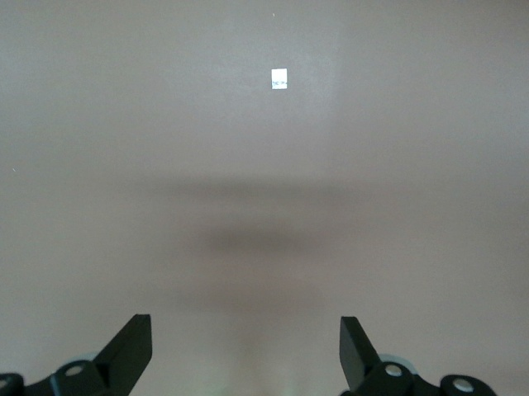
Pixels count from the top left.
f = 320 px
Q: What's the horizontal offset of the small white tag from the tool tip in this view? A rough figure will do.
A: Right by 27 mm.
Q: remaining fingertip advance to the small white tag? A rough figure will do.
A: 368 mm.
